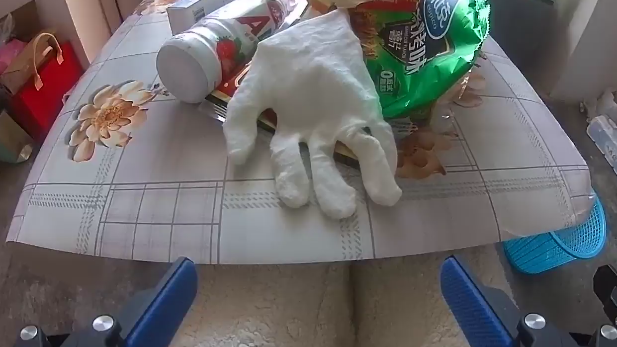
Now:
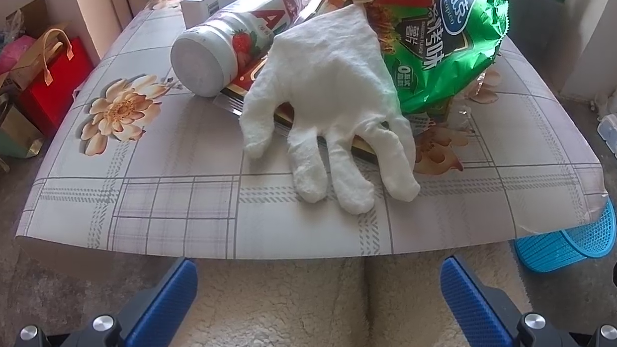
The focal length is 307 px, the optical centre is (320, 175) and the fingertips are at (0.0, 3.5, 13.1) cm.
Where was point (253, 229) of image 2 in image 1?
[237, 235]
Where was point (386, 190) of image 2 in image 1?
[368, 195]
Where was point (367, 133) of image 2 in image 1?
[348, 138]
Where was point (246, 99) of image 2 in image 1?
[229, 105]
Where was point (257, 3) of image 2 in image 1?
[242, 10]
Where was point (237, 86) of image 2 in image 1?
[221, 92]
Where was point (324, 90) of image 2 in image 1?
[306, 96]
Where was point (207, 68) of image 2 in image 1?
[192, 75]
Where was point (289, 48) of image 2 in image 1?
[273, 54]
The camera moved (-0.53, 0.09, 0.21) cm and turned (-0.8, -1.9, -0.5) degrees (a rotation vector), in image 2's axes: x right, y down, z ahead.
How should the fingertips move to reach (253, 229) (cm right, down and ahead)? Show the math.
Same point in image 1: (237, 235)
Lens distortion: small
Without the rotation = (237, 235) rotated by (0.8, 1.9, 0.5) degrees = (248, 229)
Shift in x = 248 − 253 = -5 px, too small to triangulate
Depth by eye ≈ 19.4 cm
Right of the camera ≈ -4.4 cm
Down from the camera ≈ 3.5 cm
From the fingertips = (right, down, depth) − fingertips = (-4.4, 3.5, 19.4) − (0.0, 3.5, 13.1) = (-4.4, 0.0, 6.3) cm
Would the fingertips close on that exact spot? no
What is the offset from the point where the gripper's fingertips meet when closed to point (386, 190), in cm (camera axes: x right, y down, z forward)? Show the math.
Same point in image 1: (368, 195)
Lens distortion: small
Without the rotation = (368, 195) rotated by (0.8, 1.9, 0.5) degrees = (378, 191)
Shift in x = 378 − 386 = -8 px, too small to triangulate
Depth by eye ≈ 21.2 cm
Right of the camera = (x − centre x) × depth ÷ focal length = (386 − 320) × 21.2 ÷ 307 = 4.6 cm
Down from the camera = (y − centre y) × depth ÷ focal length = (190 − 175) × 21.2 ÷ 307 = 1.0 cm
From the fingertips = (right, down, depth) − fingertips = (4.6, 1.0, 21.2) − (0.0, 3.5, 13.1) = (4.6, -2.5, 8.1) cm
Would the fingertips close on that exact spot? no
